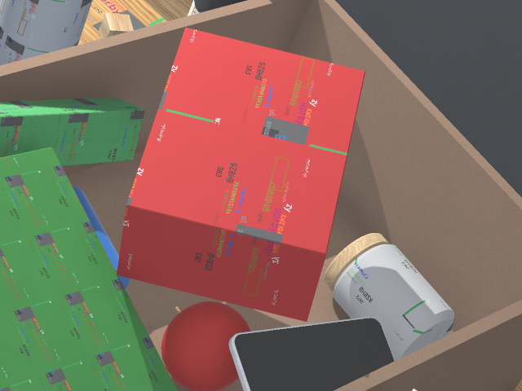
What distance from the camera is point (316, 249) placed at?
1.24 metres

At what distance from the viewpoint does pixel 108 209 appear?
1505mm

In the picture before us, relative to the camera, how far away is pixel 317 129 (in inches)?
52.14

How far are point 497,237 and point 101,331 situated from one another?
399mm

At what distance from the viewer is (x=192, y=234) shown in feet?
4.11

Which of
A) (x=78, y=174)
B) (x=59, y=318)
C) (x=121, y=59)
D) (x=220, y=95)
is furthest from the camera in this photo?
(x=78, y=174)

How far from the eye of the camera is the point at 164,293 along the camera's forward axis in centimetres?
145.7

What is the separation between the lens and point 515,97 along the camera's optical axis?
70.51 inches

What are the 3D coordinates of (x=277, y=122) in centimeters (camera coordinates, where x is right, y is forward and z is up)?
(1.4, 132.3, 6.0)

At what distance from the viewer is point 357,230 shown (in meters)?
1.59

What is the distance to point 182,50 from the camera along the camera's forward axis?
1361 mm

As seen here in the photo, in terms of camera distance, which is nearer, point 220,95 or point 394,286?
point 220,95

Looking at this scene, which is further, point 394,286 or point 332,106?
point 394,286

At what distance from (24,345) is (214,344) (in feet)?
0.62

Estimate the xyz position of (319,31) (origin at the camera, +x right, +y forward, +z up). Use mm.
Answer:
(57, 1569, 160)

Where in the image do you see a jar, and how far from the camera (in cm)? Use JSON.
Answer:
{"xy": [388, 294], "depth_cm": 145.2}

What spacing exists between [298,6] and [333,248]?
0.24 metres

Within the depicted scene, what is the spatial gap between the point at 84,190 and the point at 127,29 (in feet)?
0.72
